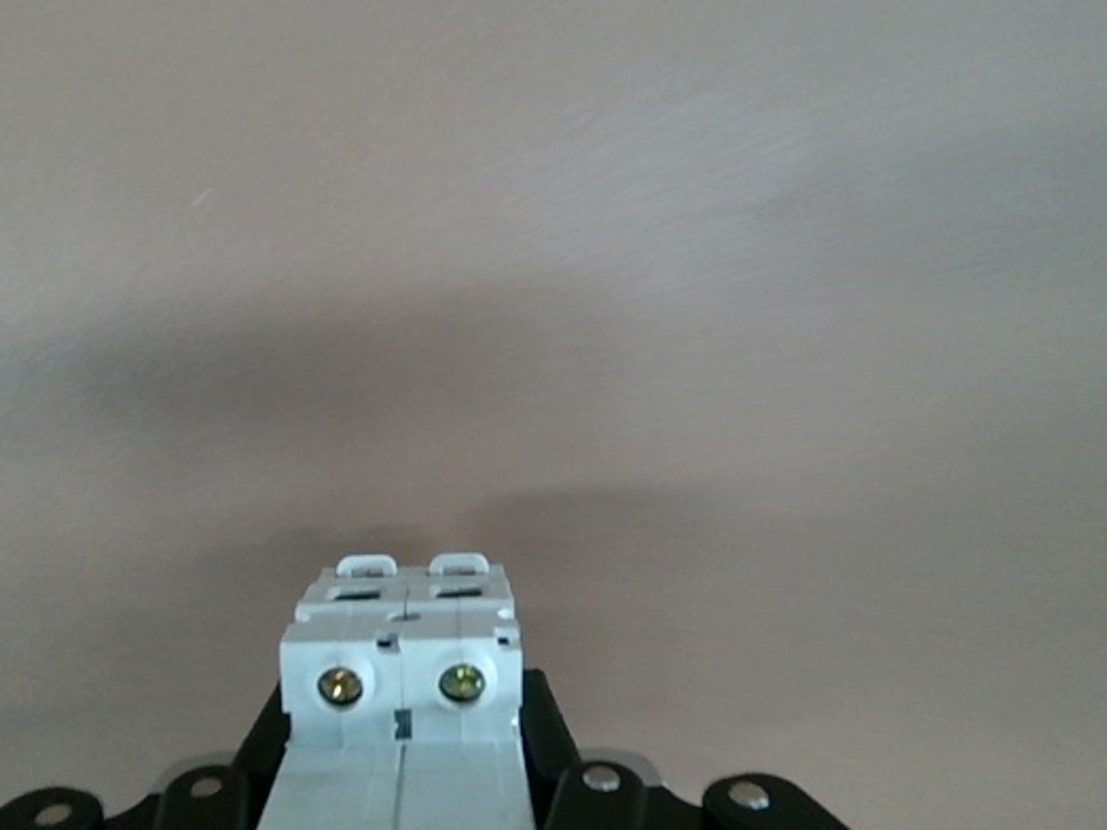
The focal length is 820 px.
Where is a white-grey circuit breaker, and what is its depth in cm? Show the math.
Position in the image: (398, 684)
Edges: (291, 735), (521, 735)
Size in pixels = 521 - 291 = 230 px
Actual size ≈ 3.6 cm
Depth = focal length * actual size / size in pixels = 820 * 3.6 / 230 = 12.8 cm
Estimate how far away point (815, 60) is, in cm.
17.6
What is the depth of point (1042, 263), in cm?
18.2
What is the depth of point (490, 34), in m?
0.177
